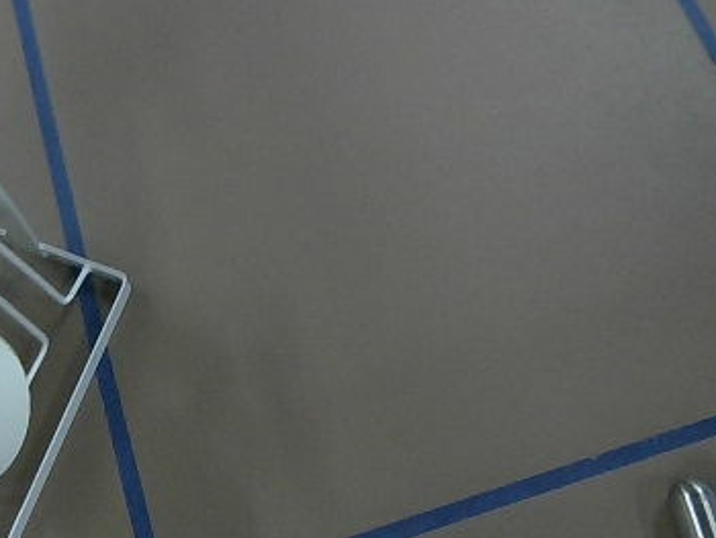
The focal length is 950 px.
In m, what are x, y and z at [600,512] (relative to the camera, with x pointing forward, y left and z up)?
(0.495, -0.122, -0.123)

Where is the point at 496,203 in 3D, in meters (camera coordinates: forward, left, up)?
(0.556, -0.079, 0.038)

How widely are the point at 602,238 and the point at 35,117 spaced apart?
0.344 meters

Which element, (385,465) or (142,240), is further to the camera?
(142,240)

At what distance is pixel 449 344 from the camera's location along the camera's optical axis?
52.5cm

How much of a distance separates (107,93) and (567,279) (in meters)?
0.296

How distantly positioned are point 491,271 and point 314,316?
103mm

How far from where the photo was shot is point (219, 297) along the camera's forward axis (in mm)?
531

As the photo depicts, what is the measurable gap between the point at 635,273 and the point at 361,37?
21.7 centimetres

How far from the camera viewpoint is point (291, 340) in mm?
524

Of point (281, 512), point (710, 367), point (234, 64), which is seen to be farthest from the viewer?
point (234, 64)

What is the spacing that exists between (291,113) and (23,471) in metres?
0.257

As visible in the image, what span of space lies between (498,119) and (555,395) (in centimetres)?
16.9

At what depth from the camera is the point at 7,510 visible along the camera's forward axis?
0.484 m

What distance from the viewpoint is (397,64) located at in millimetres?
589

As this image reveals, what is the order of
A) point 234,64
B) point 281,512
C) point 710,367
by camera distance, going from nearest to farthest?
point 281,512 → point 710,367 → point 234,64

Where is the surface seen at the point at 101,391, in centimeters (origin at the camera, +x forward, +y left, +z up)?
(51.0, 14.0, -6.7)

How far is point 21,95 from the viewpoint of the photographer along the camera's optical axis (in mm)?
576

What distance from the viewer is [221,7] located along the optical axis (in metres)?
0.602

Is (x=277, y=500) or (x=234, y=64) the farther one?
(x=234, y=64)

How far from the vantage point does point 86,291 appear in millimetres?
530

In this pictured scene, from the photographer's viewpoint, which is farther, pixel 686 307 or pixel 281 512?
pixel 686 307

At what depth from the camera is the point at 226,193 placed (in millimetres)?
554
